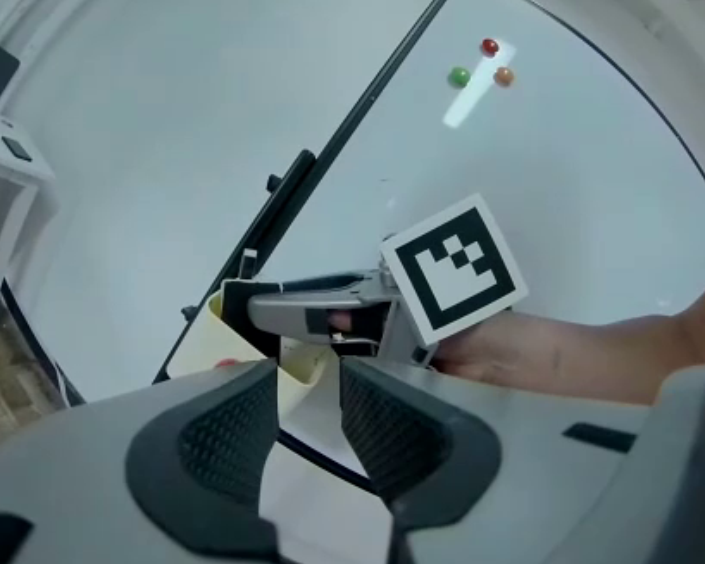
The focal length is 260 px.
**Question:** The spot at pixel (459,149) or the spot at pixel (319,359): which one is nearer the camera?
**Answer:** The spot at pixel (319,359).

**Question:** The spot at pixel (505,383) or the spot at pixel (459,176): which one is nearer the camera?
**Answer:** The spot at pixel (505,383).

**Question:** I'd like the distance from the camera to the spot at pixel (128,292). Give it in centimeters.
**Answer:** Around 30.1cm.

